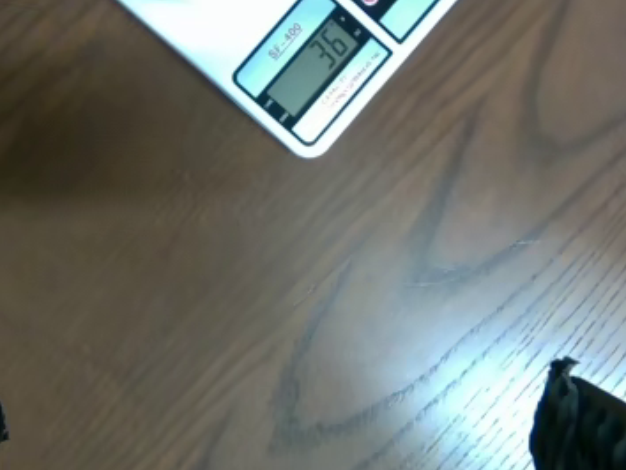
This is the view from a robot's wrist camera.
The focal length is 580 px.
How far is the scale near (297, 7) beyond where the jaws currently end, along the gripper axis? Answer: The axial distance from the jaws to the scale near (297, 7) is 24.1 cm.
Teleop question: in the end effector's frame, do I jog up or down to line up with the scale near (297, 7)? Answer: For pointing at the scale near (297, 7), the required vertical shift in the gripper frame is up.
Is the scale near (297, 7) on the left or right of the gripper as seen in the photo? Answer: The scale near (297, 7) is positioned to the gripper's right.
